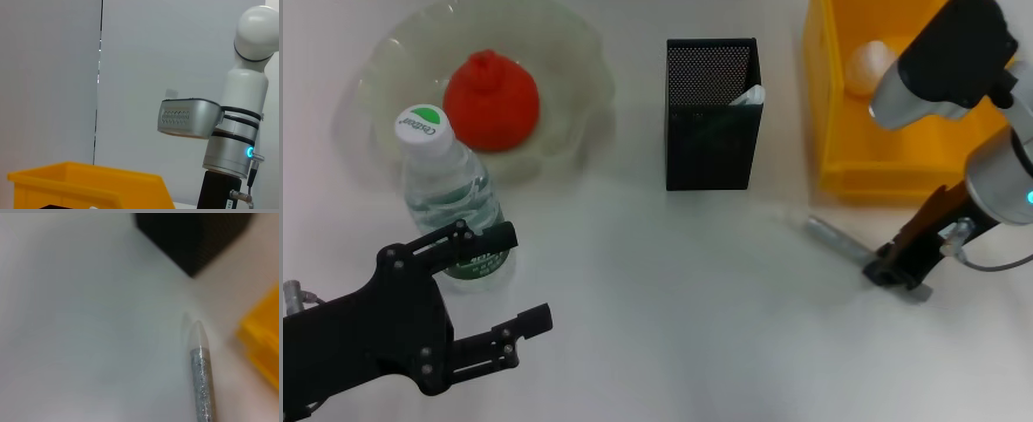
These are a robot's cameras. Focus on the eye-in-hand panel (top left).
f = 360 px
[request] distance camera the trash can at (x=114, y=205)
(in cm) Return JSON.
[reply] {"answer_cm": 44.3}
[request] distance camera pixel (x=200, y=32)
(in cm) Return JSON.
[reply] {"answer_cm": 89.6}
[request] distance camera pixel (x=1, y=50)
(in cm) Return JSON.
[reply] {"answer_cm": 63.2}
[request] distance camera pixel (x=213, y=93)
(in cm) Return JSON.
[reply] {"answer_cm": 88.6}
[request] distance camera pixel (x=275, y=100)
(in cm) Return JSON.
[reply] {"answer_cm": 203.3}
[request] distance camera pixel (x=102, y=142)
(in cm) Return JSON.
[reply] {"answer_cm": 96.5}
